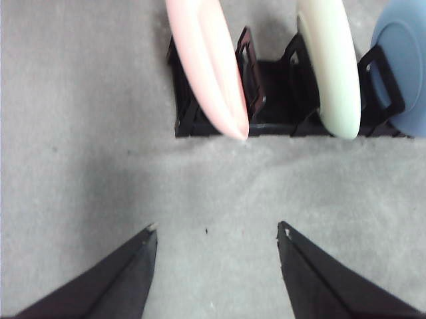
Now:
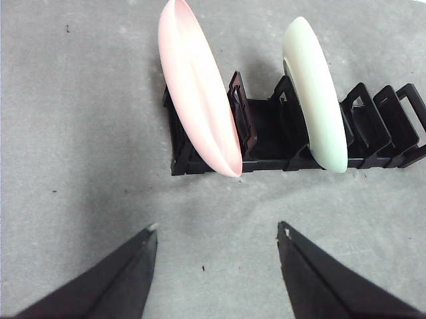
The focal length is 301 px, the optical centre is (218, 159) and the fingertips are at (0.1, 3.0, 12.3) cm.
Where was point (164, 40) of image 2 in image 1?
out of view
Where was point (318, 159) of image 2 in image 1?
[328, 125]
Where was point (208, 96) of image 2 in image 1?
[216, 54]
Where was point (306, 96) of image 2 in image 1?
[321, 55]
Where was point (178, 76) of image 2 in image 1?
[186, 32]
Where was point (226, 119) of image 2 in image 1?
[234, 80]
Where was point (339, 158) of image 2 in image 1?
[350, 124]
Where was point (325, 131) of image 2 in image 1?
[338, 95]
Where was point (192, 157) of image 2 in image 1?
[197, 119]
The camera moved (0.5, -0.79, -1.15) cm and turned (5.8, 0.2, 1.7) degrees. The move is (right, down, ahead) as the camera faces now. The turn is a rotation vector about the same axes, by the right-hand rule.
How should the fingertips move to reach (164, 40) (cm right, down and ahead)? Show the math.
Same point in image 1: out of view, so can't triangulate
Depth by eye ≈ 26.5 cm
Right of the camera = (x - centre x) × depth / focal length = (164 - 218) × 26.5 / 301 = -4.8 cm
Down from the camera = (y - centre y) × depth / focal length = (40 - 159) × 26.5 / 301 = -10.5 cm
From the fingertips = (right, down, depth) - fingertips = (-4.8, -10.5, 26.5) - (0.1, 3.0, 12.3) = (-4.9, -13.5, 14.2) cm
Between the fingers? no
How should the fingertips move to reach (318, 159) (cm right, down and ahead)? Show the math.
Same point in image 1: (328, 125)
Lens distortion: small
Without the rotation = (328, 125) rotated by (-5.8, -0.2, -1.7) degrees = (325, 152)
Parallax in x = 325 - 318 = 7 px, too small to triangulate
Depth by eye ≈ 35.7 cm
Right of the camera = (x - centre x) × depth / focal length = (318 - 218) × 35.7 / 301 = 11.9 cm
Down from the camera = (y - centre y) × depth / focal length = (159 - 159) × 35.7 / 301 = 0.0 cm
From the fingertips = (right, down, depth) - fingertips = (11.9, 0.0, 35.7) - (0.1, 3.0, 12.3) = (11.8, -3.0, 23.4) cm
Between the fingers? no
